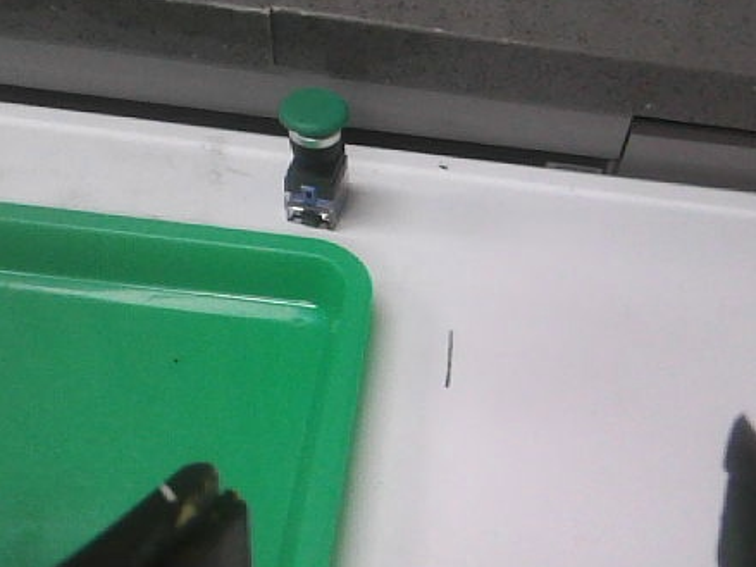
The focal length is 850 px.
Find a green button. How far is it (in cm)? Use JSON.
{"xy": [312, 112], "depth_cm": 46.7}
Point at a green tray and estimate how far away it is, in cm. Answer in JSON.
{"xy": [100, 350], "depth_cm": 43.3}
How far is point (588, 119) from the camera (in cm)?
56.2
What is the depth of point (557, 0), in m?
0.540
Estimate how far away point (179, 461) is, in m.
0.399
